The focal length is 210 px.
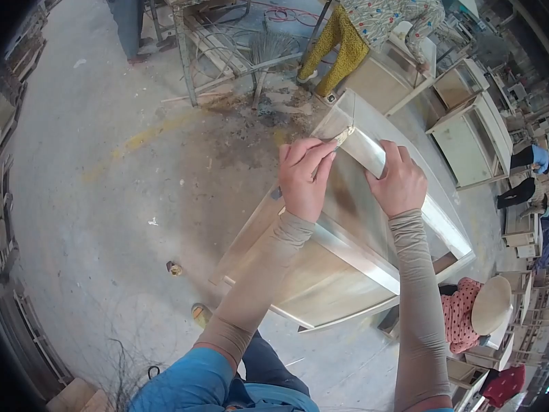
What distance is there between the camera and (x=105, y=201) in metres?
1.064

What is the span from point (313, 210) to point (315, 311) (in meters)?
0.484

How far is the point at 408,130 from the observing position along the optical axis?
1798 millimetres

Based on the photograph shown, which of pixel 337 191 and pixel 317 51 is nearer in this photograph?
pixel 337 191

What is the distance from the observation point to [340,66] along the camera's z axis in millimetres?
1030

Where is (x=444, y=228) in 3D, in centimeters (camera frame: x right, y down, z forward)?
(31.3, 4.6, 29.7)

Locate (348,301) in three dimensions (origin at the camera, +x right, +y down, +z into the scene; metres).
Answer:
(0.206, 0.277, 0.535)

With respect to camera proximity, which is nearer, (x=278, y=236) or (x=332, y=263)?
(x=278, y=236)

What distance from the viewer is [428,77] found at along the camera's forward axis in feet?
2.943

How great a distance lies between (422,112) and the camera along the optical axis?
172.3cm

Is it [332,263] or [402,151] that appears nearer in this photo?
[402,151]

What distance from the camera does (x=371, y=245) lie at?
1.489 feet

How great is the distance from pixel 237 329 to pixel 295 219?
0.634ft

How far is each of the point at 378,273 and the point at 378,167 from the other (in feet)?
0.854

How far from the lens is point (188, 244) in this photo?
1.160m

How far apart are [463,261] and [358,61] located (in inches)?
45.95

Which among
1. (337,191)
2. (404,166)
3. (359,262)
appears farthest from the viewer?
(337,191)

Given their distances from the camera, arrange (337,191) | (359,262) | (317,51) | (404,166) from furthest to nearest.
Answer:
(317,51), (337,191), (359,262), (404,166)

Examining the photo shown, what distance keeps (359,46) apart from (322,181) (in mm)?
1028

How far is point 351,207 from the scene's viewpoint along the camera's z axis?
0.517 metres

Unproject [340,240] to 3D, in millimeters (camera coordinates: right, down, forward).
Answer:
(130, 70, 402)

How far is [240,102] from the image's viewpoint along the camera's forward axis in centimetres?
132.0

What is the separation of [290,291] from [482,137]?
89.35 inches
